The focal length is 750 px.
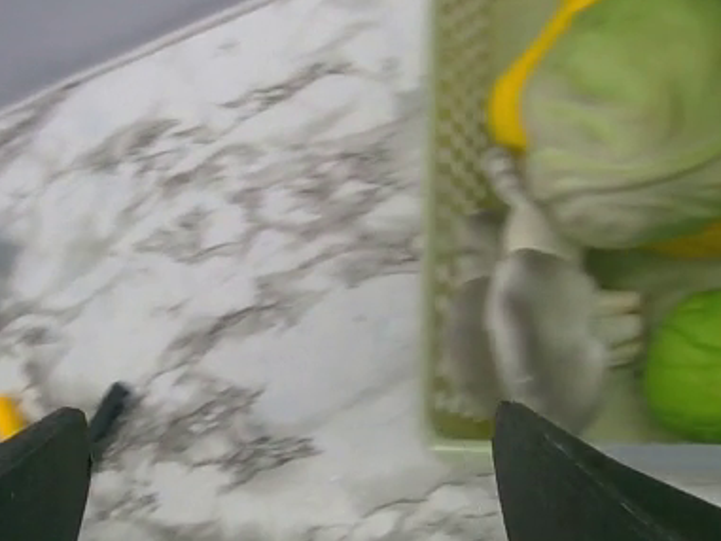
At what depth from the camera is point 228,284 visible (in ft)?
1.618

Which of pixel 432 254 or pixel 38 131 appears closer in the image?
pixel 432 254

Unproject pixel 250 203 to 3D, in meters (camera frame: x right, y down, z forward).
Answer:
(-0.075, -0.045, 0.504)

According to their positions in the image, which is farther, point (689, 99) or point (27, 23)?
point (27, 23)

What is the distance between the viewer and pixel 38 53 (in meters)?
0.609

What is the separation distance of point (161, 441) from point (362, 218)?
197mm

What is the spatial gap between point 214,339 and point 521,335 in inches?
9.91

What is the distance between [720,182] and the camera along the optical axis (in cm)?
26.8

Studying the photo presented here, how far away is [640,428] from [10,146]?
0.563m

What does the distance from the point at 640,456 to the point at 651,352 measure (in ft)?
0.162

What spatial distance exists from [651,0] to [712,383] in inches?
5.64

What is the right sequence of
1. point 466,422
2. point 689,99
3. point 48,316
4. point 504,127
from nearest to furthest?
point 689,99
point 466,422
point 504,127
point 48,316

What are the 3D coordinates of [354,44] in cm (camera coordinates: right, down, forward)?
(-0.4, -14.9, 50.5)

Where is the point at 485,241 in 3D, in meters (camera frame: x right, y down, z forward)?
(0.059, -0.013, 0.358)

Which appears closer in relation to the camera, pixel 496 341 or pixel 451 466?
pixel 496 341

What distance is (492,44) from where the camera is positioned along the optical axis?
44.2 centimetres

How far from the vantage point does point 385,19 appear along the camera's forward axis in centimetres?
50.0

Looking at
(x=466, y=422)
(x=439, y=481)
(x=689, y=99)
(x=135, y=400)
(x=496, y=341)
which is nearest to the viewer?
(x=689, y=99)

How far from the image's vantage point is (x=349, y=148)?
48.2 cm

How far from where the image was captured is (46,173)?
2.015 ft

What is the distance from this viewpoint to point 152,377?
49.8 centimetres

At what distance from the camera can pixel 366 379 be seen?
42.7 centimetres

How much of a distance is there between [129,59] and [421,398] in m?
0.421
